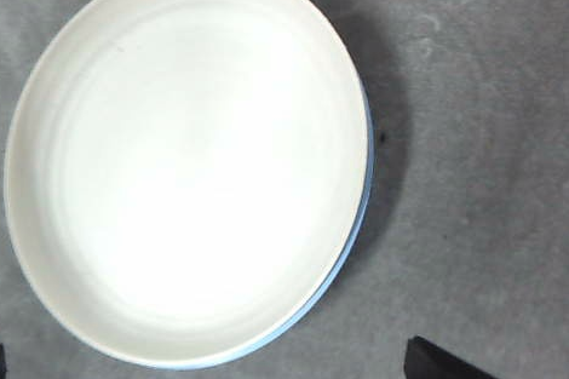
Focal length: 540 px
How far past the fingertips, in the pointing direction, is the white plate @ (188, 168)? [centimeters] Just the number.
19
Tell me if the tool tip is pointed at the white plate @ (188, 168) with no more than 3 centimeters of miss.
yes
